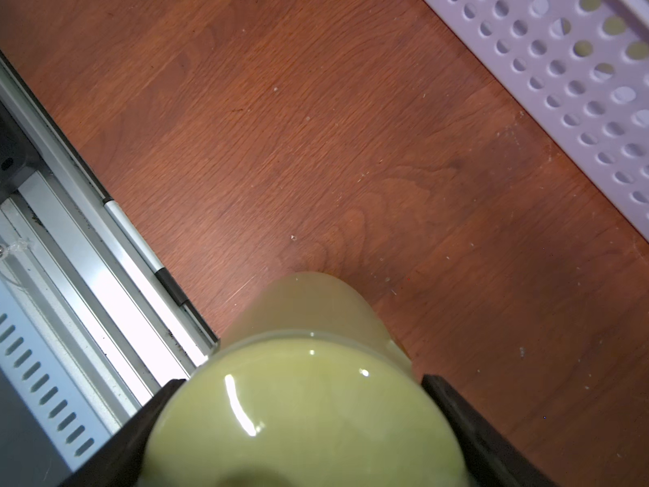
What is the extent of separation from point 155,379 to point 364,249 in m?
0.174

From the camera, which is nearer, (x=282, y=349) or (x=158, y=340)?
(x=282, y=349)

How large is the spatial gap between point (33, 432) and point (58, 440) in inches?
0.79

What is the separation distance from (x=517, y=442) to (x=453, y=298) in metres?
0.099

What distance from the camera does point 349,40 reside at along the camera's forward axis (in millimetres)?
194

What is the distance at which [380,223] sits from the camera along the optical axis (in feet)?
0.637

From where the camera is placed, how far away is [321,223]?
194 millimetres

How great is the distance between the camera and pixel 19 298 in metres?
0.187

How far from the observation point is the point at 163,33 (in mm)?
192

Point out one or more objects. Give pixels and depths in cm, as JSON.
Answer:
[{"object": "yellow-green tea canister", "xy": [309, 425], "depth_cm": 6.0}, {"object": "aluminium rail", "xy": [69, 237], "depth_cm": 18.9}]

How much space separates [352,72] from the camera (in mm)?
194

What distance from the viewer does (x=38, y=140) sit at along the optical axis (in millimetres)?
188

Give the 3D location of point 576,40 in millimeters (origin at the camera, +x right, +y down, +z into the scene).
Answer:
(124, -93, 142)

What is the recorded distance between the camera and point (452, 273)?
19.5 cm

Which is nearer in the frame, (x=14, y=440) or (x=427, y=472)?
(x=427, y=472)

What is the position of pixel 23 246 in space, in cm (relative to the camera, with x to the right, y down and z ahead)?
(-22.2, 0.2, 18.7)

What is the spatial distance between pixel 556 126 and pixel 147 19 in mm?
291
